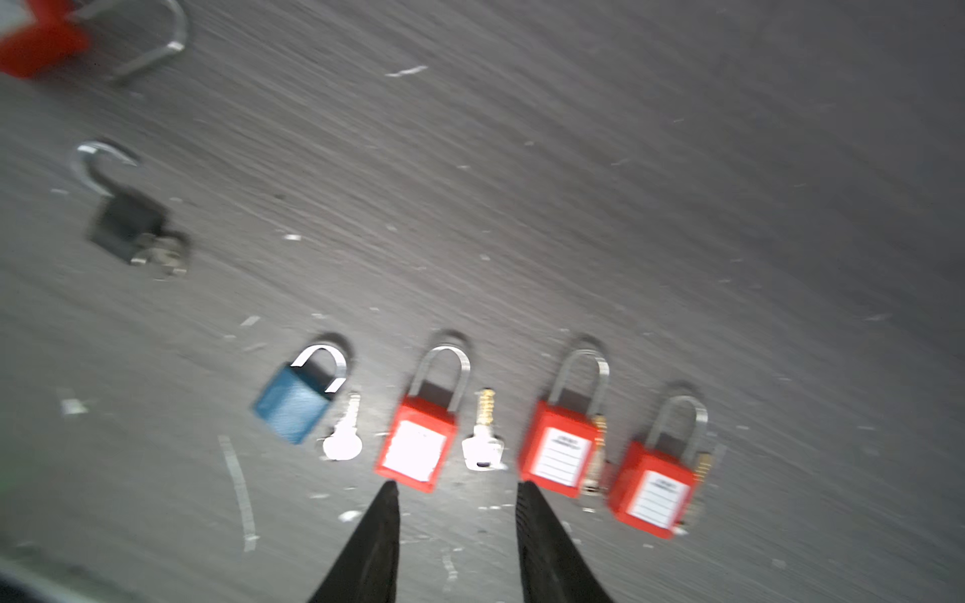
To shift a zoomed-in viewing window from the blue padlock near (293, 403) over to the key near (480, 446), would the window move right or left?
Right
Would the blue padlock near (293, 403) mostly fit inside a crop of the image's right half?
No
